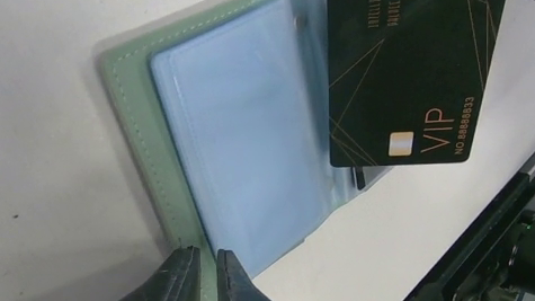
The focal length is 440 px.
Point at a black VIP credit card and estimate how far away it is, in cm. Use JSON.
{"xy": [408, 44], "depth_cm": 14.9}
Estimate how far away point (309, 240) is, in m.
0.206
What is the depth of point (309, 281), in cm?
21.4
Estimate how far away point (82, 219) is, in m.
0.136
